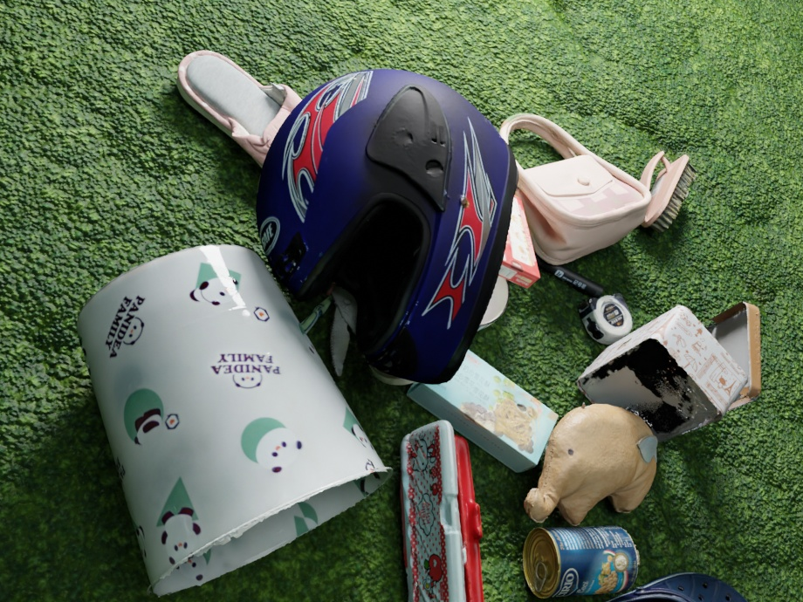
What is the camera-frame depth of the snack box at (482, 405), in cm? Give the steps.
Edges: (414, 384), (531, 469)
Actual size across the line of sight ≈ 17.3 cm
Size in the image = √((531 − 414)² + (469 − 384)²) = 145 px
Focal length ≈ 800 px
Distance from the camera = focal length × actual size ÷ size in the image = 800 × 17.3 ÷ 145 = 95.4 cm
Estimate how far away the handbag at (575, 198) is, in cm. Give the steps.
Edges: (523, 113), (568, 263)
Actual size across the line of sight ≈ 22.4 cm
Size in the image = √((568 − 523)² + (263 − 113)²) = 157 px
Distance from the camera = focal length × actual size ÷ size in the image = 800 × 22.4 ÷ 157 = 114.1 cm
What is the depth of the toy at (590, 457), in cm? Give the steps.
Edges: (542, 465), (657, 465)
Actual size across the line of sight ≈ 13.5 cm
Size in the image = 657 − 542 = 115 px
Distance from the camera = focal length × actual size ÷ size in the image = 800 × 13.5 ÷ 115 = 93.9 cm
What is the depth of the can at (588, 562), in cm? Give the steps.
Edges: (522, 563), (639, 560)
Actual size across the line of sight ≈ 13.3 cm
Size in the image = √((639 − 522)² + (563 − 560)²) = 117 px
Distance from the camera = focal length × actual size ÷ size in the image = 800 × 13.3 ÷ 117 = 90.9 cm
